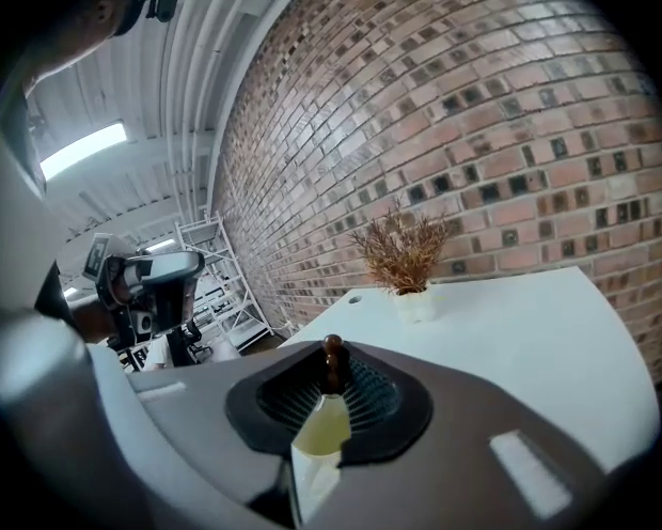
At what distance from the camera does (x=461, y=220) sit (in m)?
0.355

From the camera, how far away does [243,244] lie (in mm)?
1681

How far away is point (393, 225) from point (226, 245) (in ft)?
7.788

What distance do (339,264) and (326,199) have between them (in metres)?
0.298

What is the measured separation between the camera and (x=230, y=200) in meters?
1.539

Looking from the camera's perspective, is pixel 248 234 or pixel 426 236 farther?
pixel 248 234

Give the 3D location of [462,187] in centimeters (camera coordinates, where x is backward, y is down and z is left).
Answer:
(-32.1, -19.9, -33.8)

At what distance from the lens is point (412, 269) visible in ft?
0.971

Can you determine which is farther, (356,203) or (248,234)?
(248,234)

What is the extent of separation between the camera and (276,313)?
70.94 inches

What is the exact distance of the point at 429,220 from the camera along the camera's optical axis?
0.417 m

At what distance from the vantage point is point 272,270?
1.352m

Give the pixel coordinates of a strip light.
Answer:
[83, 151]

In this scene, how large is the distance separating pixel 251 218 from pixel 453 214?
1.383m

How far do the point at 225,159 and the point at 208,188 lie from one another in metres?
1.297

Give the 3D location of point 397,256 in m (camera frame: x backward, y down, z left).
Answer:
(-0.305, -0.016, -0.132)

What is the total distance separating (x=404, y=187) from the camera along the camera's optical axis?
0.429 metres

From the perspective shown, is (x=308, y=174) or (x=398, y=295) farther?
(x=308, y=174)
